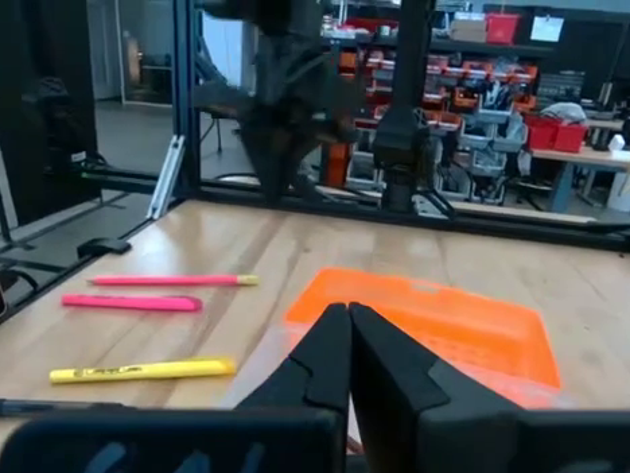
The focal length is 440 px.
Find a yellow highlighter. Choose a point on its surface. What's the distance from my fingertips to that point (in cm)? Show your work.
Where the fingertips would meet: pixel (346, 318), depth ≈ 10.9 cm
Yellow highlighter: pixel (191, 368), depth ≈ 33.8 cm
Ahead = object depth − fingertip depth = 33.8 − 10.9 = 22.9 cm
Right of the fingertips ≈ -9.8 cm
Down from the fingertips ≈ 7.8 cm
Distance = √(ahead² + right² + down²) = √(22.9² + (-9.8)² + 7.8²) = 26.1 cm
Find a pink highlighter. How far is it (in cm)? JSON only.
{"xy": [164, 303], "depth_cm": 42.5}
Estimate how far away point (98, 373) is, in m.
0.33
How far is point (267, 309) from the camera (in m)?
0.44
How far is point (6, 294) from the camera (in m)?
0.39
